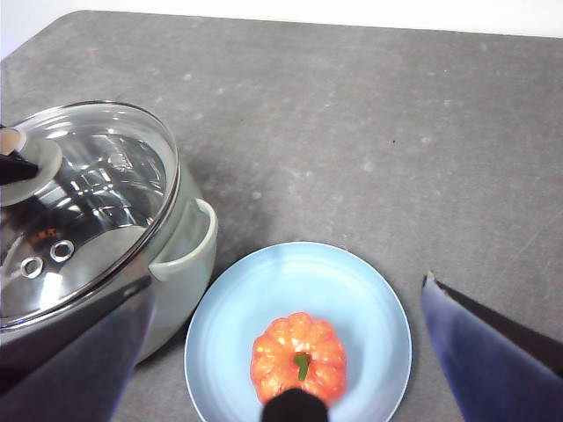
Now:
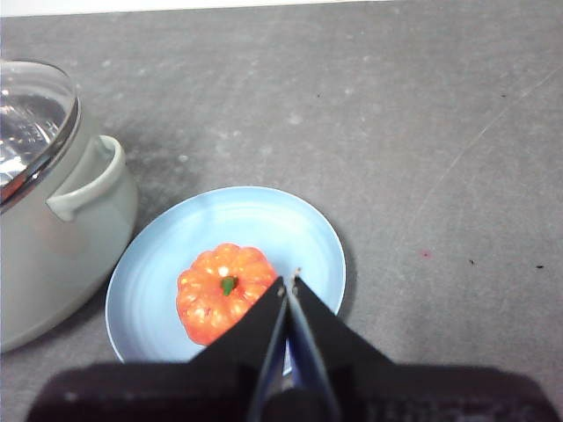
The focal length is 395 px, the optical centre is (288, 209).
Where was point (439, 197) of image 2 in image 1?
[511, 279]
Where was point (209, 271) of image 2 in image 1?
[283, 343]
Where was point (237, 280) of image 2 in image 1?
[309, 357]
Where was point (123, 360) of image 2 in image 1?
[199, 410]
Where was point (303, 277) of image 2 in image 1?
[366, 349]
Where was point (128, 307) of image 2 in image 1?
[203, 352]
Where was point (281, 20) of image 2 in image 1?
[361, 45]
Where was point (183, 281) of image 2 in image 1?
[258, 349]
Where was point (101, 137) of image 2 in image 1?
[196, 199]
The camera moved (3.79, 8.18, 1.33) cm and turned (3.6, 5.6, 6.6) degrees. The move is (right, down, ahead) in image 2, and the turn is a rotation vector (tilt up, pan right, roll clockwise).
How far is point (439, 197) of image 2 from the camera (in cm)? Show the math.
Same point in image 1: (511, 279)
Lens distortion: small
With the camera's turn undone = (511, 279) rotated by (-3.6, -5.6, -6.6) degrees = (472, 278)
Shift in y = 278 − 197 = 81 px
Pixels from centre = 278 − 209 = 69 px
Depth = (focal length × move down − pixels from centre × move ahead) / shift = (395 × 8.18 − 69 × 1.33) / 81 = (3231.1 − 91.77) / 81 = 3139.33 / 81 = 38.8 cm
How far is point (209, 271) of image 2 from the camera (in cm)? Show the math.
Same point in image 1: (283, 343)
Lens distortion: small
With the camera's turn undone = (283, 343) rotated by (-3.6, -5.6, -6.6) degrees = (261, 374)
Shift in y = 374 − 271 = 103 px
Pixels from centre = 374 − 209 = 165 px
Depth = (focal length × move down − pixels from centre × move ahead) / shift = (395 × 8.18 − 165 × 1.33) / 103 = (3231.1 − 219.45) / 103 = 3011.65 / 103 = 29.2 cm
